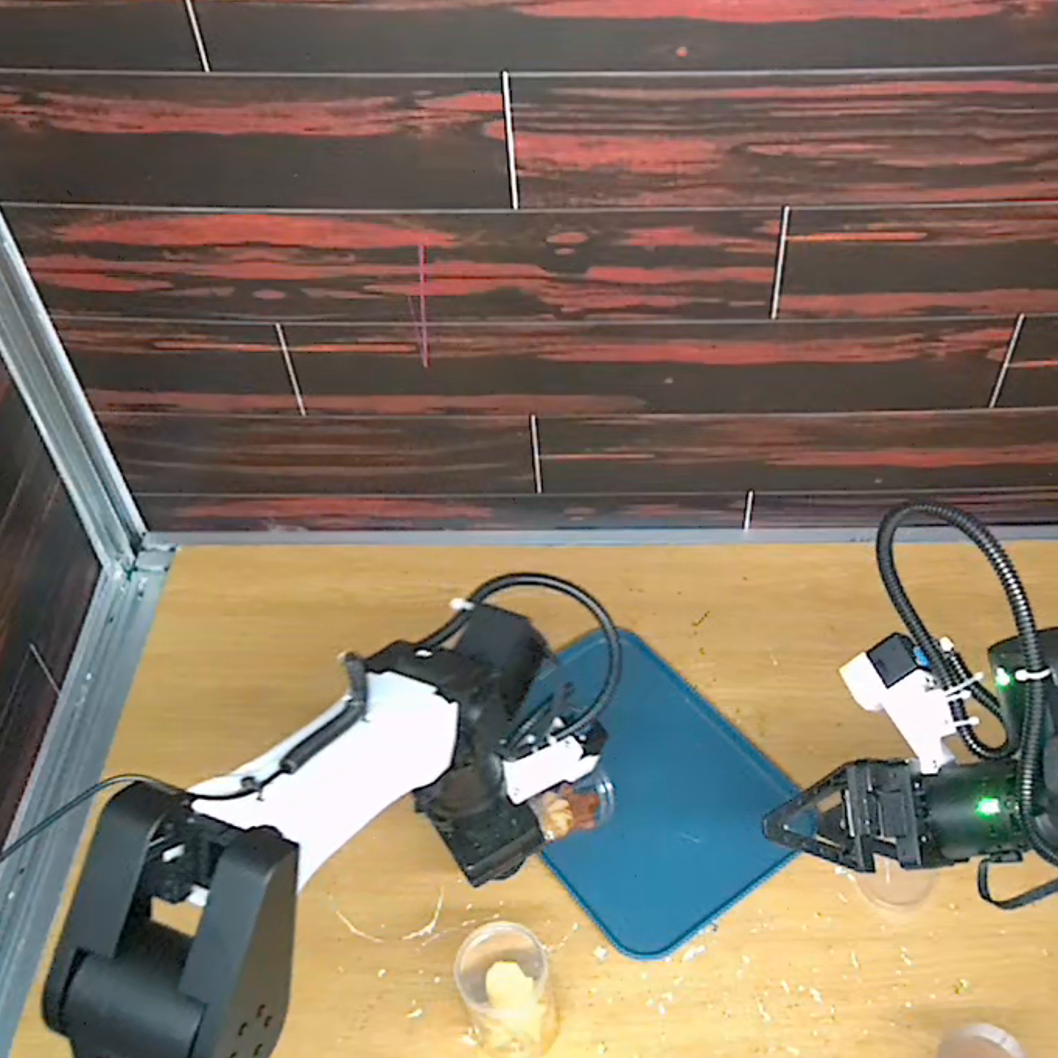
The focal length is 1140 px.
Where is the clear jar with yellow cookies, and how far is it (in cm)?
(504, 973), 86.2 cm
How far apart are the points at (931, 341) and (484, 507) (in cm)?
48.4
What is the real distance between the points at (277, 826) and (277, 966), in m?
0.06
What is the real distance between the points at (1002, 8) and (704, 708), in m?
0.61
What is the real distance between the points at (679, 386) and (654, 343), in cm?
5.4
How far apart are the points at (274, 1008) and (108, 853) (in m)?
0.10
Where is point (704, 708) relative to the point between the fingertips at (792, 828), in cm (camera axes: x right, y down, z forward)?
-3.5, -6.4, 31.1
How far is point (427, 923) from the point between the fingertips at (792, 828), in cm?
34.7
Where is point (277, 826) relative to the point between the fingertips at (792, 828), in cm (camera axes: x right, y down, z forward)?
-27.5, -3.9, -24.2
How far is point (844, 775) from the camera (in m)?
0.68
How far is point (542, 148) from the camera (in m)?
0.91
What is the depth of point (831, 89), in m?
0.87
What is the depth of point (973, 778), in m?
0.69
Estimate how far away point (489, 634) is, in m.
0.78
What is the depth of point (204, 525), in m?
1.27
